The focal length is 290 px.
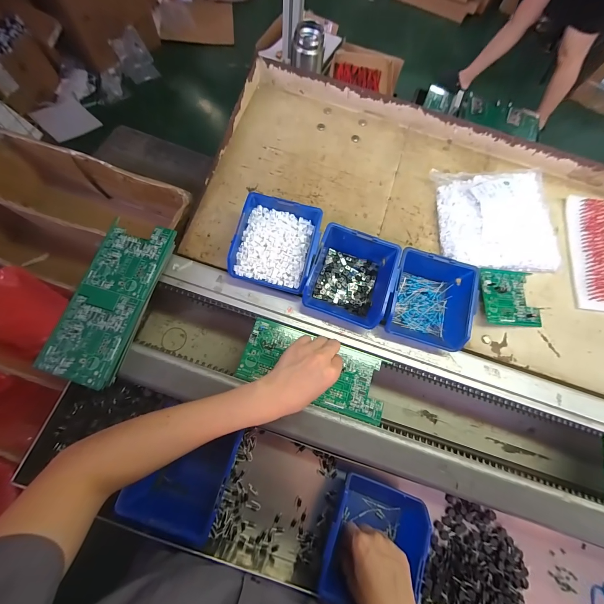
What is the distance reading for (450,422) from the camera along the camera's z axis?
51.4 cm

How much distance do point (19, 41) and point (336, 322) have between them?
1.54m

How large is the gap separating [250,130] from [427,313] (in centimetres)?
45.0

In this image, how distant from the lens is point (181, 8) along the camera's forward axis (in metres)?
1.45

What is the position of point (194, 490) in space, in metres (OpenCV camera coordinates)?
(-0.157, 0.275, 0.417)

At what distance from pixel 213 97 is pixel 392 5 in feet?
4.53

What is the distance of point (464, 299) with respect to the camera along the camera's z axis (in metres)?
0.43

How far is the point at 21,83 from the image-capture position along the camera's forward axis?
1030mm

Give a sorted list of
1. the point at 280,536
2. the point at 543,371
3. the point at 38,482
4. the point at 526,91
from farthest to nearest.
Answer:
1. the point at 526,91
2. the point at 543,371
3. the point at 280,536
4. the point at 38,482

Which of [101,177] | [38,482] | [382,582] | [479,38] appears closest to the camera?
[38,482]

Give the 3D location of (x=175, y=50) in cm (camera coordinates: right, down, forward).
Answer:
(-62.2, -123.5, 140.3)

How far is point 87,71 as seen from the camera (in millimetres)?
1211

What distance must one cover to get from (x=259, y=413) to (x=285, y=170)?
0.41m

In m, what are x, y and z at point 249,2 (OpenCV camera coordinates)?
(-0.288, -1.640, 1.565)

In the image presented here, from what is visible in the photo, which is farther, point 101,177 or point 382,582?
point 101,177

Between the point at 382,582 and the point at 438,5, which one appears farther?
the point at 438,5

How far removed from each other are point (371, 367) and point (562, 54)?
1.79m

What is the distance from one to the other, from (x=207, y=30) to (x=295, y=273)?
68.89 inches

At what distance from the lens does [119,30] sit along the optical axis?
120.9 centimetres

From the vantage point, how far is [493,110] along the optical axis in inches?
50.57

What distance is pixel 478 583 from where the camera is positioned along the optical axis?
377 millimetres

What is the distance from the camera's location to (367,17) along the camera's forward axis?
1915 mm

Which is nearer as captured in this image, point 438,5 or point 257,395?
point 257,395
